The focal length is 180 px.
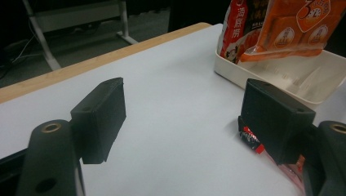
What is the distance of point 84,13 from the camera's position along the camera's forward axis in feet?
5.119

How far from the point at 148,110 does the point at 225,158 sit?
6.11 inches

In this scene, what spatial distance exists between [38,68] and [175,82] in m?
1.561

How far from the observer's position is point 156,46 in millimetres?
513

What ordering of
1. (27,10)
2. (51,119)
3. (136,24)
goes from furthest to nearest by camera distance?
1. (136,24)
2. (27,10)
3. (51,119)

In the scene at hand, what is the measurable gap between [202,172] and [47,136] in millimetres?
225

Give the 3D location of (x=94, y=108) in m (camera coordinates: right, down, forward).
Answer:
(-0.031, 0.004, 0.071)

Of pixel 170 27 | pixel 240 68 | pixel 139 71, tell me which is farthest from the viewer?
pixel 170 27

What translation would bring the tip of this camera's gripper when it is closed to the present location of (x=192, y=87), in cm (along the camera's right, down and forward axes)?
(3.9, -2.0, 28.1)

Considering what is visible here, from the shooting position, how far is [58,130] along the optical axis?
0.066 m

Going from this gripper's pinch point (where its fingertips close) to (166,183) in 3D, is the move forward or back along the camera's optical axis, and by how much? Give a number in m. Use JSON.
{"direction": "forward", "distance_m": 0.127}

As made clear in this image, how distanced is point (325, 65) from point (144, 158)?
40.6 cm

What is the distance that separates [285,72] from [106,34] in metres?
2.019

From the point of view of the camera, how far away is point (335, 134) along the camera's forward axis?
0.065 meters

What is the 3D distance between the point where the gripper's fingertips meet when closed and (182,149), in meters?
0.186

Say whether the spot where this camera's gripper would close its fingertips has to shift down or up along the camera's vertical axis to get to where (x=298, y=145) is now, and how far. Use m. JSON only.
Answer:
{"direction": "down", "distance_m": 0.026}

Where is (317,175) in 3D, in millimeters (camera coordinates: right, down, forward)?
(53, 28, 65)

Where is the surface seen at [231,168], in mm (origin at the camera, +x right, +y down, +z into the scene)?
(85, 103, 258)

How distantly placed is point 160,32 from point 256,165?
207.7cm

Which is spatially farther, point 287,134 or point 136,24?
point 136,24

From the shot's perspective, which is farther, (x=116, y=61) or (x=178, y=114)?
(x=116, y=61)

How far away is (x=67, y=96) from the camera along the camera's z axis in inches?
13.22

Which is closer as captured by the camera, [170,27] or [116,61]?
[116,61]

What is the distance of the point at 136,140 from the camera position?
279mm

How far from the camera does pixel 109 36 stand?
197.3cm

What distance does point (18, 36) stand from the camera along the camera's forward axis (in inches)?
63.48

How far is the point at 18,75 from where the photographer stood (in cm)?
137.4
